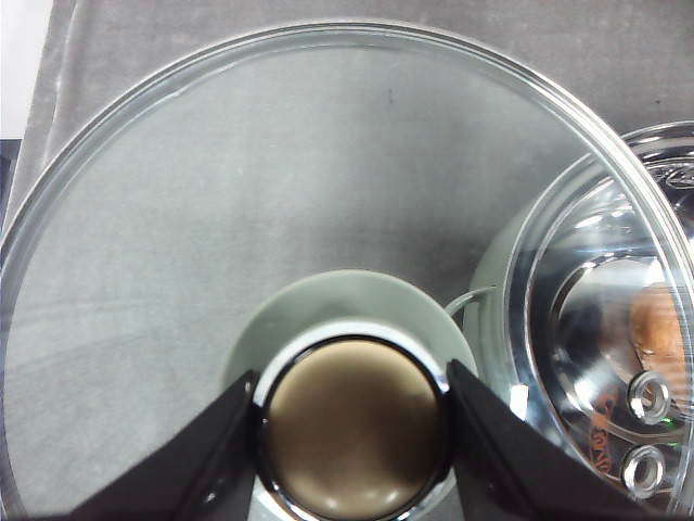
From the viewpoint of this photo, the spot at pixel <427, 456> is 10.4 centimeters away.
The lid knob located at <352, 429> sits 10.4 centimeters from the camera.
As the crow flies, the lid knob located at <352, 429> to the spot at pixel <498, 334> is 18.9 centimeters.
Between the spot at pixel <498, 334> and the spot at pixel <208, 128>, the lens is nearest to the spot at pixel <498, 334>.
